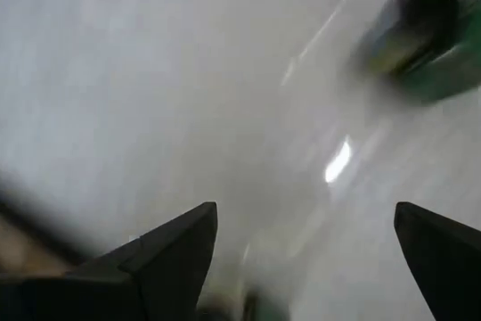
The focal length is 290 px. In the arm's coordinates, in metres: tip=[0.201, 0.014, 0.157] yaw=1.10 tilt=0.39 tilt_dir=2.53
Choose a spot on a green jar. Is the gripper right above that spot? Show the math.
Green jar: at (479, 40)
Going straight down, the gripper lands at: (283, 190)
Gap right in the image ≈ 0.112 m
Gap up in the image ≈ 0.095 m
Image right, in the arm's axes = (cos(yaw), sin(yaw)) = (cos(1.10), sin(1.10)) = (0.454, 0.891)
Image up, in the arm's axes = (-sin(yaw), cos(yaw)) = (-0.891, 0.454)
Move = gap right · image right + gap up · image up = 0.112 · (0.454, 0.891) + 0.095 · (-0.891, 0.454) = (-0.034, 0.143) m
New position = tip + move = (0.201, 0.014) + (-0.034, 0.143) = (0.167, 0.157) m
Distance to move = √((-0.034)² + 0.143²) = 0.147 m
Lined up (within 0.02 m)? 0.147 ≥ 0.02, so no
